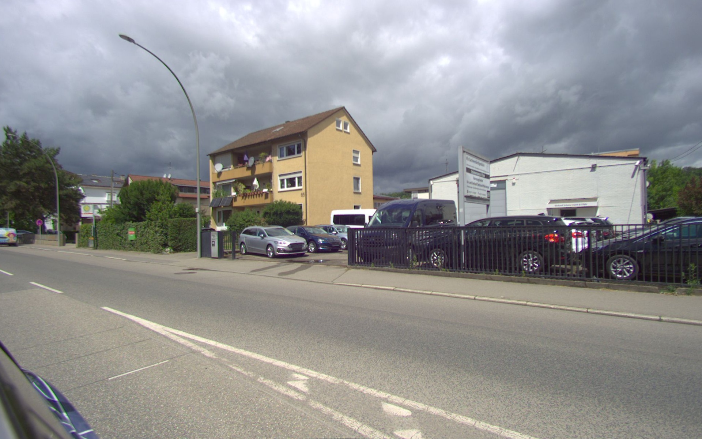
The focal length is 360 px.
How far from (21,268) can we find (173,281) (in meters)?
8.84

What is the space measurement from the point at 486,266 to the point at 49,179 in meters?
49.0

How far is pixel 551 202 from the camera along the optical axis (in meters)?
27.0

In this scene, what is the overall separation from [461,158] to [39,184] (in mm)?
47957

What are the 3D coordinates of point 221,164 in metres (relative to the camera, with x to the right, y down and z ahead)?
(-13.18, -5.60, 38.73)

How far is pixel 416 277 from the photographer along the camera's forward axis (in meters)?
10.2

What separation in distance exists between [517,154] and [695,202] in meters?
12.9

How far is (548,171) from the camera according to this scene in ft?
89.3

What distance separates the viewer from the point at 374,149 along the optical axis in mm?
38358

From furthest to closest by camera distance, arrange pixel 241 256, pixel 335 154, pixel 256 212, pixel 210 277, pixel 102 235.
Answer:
pixel 256 212
pixel 335 154
pixel 102 235
pixel 241 256
pixel 210 277

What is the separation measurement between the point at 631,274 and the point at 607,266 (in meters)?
0.55

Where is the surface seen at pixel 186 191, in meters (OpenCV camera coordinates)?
(-27.91, -4.63, 63.99)

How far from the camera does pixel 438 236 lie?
35.7ft

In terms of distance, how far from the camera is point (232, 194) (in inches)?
1428

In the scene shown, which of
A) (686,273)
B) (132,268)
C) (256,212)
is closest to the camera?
(686,273)

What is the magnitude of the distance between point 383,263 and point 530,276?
4.34 meters

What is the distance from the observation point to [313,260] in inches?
625

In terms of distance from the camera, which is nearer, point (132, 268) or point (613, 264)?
point (613, 264)

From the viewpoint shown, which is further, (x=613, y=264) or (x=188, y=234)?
(x=188, y=234)

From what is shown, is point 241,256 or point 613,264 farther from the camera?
point 241,256

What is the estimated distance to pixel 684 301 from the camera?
6737 mm

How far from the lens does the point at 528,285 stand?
853 cm

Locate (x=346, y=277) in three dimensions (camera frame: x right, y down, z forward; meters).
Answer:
(0.02, 1.72, 10.97)
